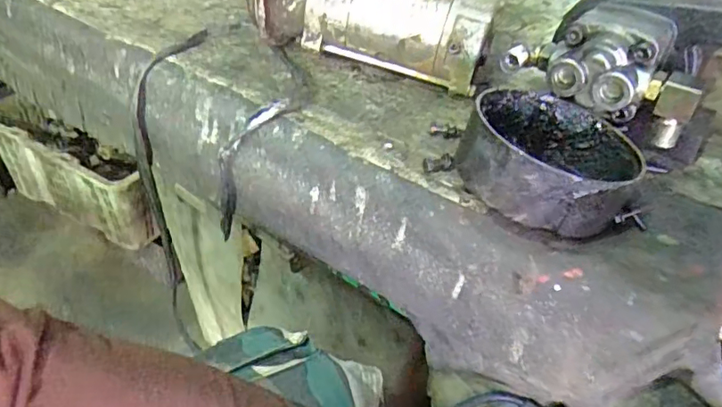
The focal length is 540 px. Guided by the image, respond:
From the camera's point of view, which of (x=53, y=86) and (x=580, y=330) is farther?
(x=53, y=86)

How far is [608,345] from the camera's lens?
1.065ft

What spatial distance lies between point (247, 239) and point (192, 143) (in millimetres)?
171

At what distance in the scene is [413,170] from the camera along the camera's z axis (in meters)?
0.390

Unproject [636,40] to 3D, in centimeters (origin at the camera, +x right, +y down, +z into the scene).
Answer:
(19.3, -11.4, 37.5)

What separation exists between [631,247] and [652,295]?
0.137ft

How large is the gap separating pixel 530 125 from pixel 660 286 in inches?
5.61

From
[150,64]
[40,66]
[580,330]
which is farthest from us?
[40,66]

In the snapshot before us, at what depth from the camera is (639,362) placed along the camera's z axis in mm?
315

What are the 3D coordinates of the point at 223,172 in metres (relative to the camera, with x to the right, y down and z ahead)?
(-0.122, -0.027, 0.474)

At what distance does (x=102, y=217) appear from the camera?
0.873 metres

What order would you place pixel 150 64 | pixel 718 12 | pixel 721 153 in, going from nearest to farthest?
pixel 718 12, pixel 721 153, pixel 150 64

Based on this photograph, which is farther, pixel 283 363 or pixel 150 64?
pixel 150 64

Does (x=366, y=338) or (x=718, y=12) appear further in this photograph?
(x=366, y=338)

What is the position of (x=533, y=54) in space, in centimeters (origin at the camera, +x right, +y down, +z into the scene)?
(13.4, -11.5, 41.7)

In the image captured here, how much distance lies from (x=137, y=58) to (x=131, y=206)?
0.380 metres

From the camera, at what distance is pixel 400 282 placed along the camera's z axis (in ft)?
1.321

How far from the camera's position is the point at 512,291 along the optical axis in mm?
349

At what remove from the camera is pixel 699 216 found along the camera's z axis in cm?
38.1

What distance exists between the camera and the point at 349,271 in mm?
431

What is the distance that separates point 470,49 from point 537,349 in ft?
0.807

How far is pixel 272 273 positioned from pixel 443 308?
0.261 metres

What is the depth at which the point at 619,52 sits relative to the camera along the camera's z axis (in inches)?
14.79
